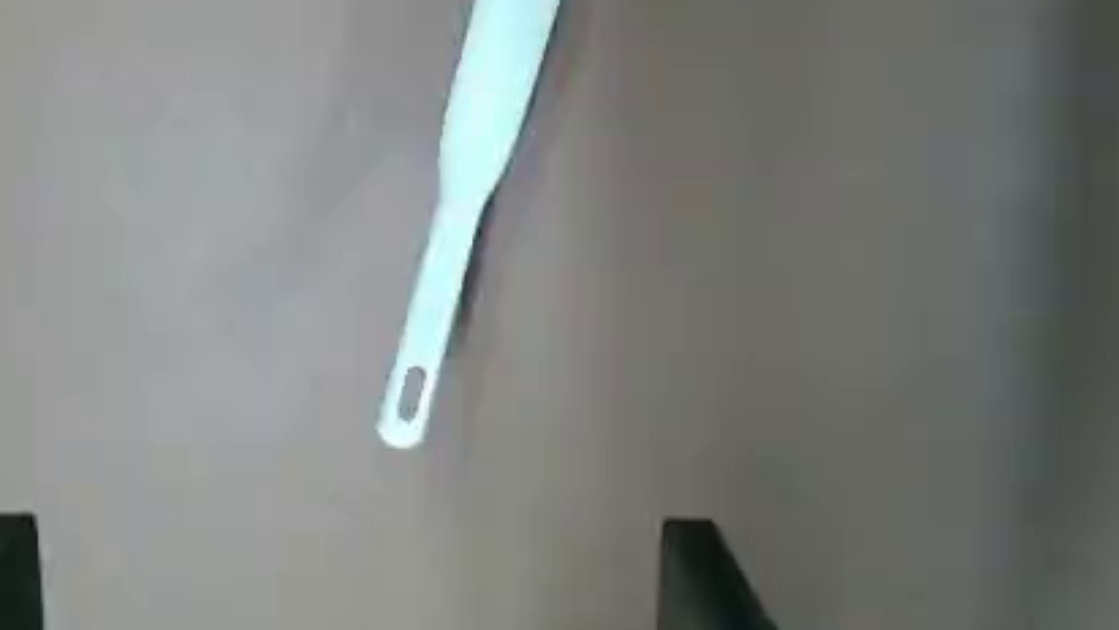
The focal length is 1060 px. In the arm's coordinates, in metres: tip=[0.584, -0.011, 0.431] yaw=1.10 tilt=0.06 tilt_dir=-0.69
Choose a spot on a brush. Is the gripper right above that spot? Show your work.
Brush: pixel (463, 164)
Where the gripper would land: (420, 142)
Offset right in the picture ≈ 0.022 m
Offset up in the picture ≈ -0.004 m
Picture right, in the arm's axes = (cos(yaw), sin(yaw)) = (cos(1.10), sin(1.10)) = (0.454, 0.891)
Picture up, in the arm's axes = (-sin(yaw), cos(yaw)) = (-0.891, 0.454)
Move = offset right * picture right + offset up * picture up = 0.022 * (0.454, 0.891) + (-0.004) * (-0.891, 0.454) = (0.014, 0.018) m
Goal = tip + move = (0.584, -0.011) + (0.014, 0.018) = (0.598, 0.007) m
Length of the move = sqrt(0.014^2 + 0.018^2) = 0.023 m
Lined up (within 0.02 m)? 0.023 >= 0.02, so no
